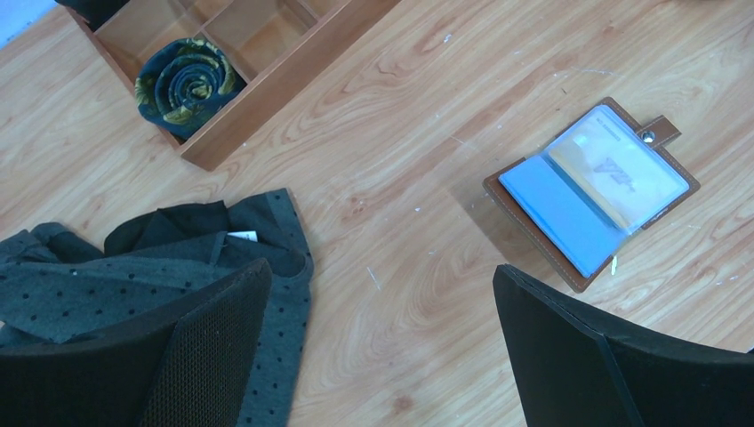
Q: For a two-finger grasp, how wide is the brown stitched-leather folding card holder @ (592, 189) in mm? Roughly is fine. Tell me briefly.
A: The brown stitched-leather folding card holder @ (592, 189): about 98 mm.
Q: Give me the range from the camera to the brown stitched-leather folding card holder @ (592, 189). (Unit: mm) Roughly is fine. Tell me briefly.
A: 306 mm or so.
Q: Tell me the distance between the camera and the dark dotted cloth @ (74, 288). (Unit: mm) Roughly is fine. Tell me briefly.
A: Depth: 299 mm.
